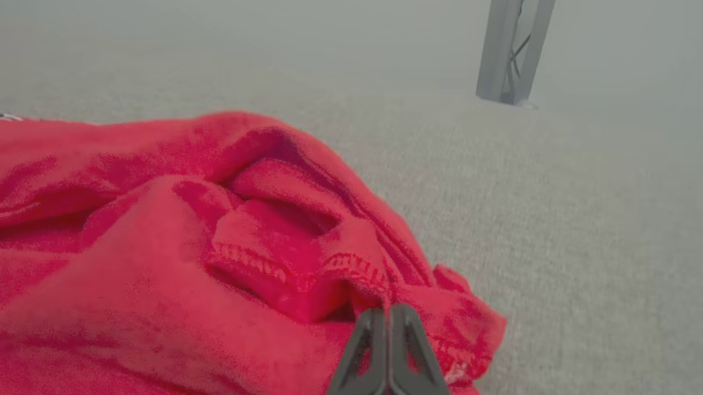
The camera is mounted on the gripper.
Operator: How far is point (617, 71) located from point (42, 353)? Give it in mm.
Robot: 626 millimetres
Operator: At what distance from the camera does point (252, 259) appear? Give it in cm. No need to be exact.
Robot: 12 centimetres
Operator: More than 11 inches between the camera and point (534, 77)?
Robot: Yes
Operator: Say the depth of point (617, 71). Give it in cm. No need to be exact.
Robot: 55 centimetres
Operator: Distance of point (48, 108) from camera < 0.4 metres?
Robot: Yes
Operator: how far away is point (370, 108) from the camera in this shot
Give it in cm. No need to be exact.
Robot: 31 centimetres
